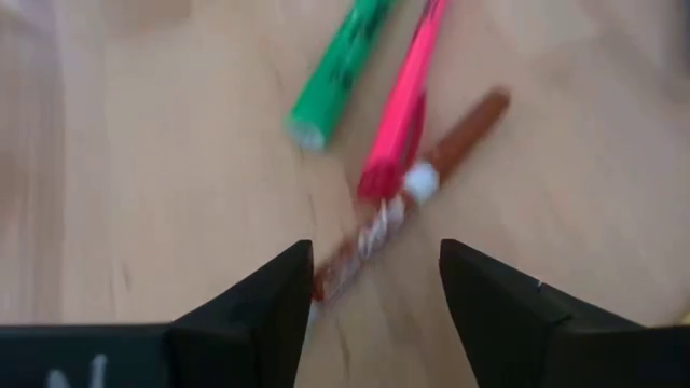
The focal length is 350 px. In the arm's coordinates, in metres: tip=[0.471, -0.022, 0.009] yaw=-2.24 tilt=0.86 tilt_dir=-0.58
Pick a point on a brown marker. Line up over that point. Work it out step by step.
Brown marker: pixel (415, 188)
Where the gripper would land: (381, 267)
Offset right in the image: about 0.014 m
Offset up in the image: about 0.025 m
Image right, in the arm's axes = (cos(yaw), sin(yaw)) = (cos(-2.24), sin(-2.24)) = (-0.620, -0.784)
Image up, in the arm's axes = (-sin(yaw), cos(yaw)) = (0.784, -0.620)
Move = offset right * image right + offset up * image up = 0.014 * (-0.620, -0.784) + 0.025 * (0.784, -0.620) = (0.011, -0.026) m
New position = tip + move = (0.471, -0.022) + (0.011, -0.026) = (0.482, -0.048) m
Length of the move = sqrt(0.011^2 + (-0.026)^2) = 0.028 m
Lined up to begin with (within 0.02 m)? 0.028 >= 0.02, so no
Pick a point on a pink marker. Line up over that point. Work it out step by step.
Pink marker: pixel (404, 102)
Where the gripper would land: (381, 267)
Offset right in the image: about 0.012 m
Offset up in the image: about 0.056 m
Image right, in the arm's axes = (cos(yaw), sin(yaw)) = (cos(-2.24), sin(-2.24)) = (-0.620, -0.784)
Image up, in the arm's axes = (-sin(yaw), cos(yaw)) = (0.784, -0.620)
Move = offset right * image right + offset up * image up = 0.012 * (-0.620, -0.784) + 0.056 * (0.784, -0.620) = (0.036, -0.044) m
New position = tip + move = (0.471, -0.022) + (0.036, -0.044) = (0.507, -0.066) m
Length of the move = sqrt(0.036^2 + (-0.044)^2) = 0.057 m
Lined up to begin with (within 0.02 m)? 0.057 >= 0.02, so no
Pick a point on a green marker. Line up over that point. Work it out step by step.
Green marker: pixel (340, 69)
Where the gripper would land: (381, 267)
Offset right in the image: about -0.013 m
Offset up in the image: about 0.076 m
Image right, in the arm's axes = (cos(yaw), sin(yaw)) = (cos(-2.24), sin(-2.24)) = (-0.620, -0.784)
Image up, in the arm's axes = (-sin(yaw), cos(yaw)) = (0.784, -0.620)
Move = offset right * image right + offset up * image up = -0.013 * (-0.620, -0.784) + 0.076 * (0.784, -0.620) = (0.068, -0.037) m
New position = tip + move = (0.471, -0.022) + (0.068, -0.037) = (0.539, -0.059) m
Length of the move = sqrt(0.068^2 + (-0.037)^2) = 0.077 m
Lined up to begin with (within 0.02 m)? 0.077 >= 0.02, so no
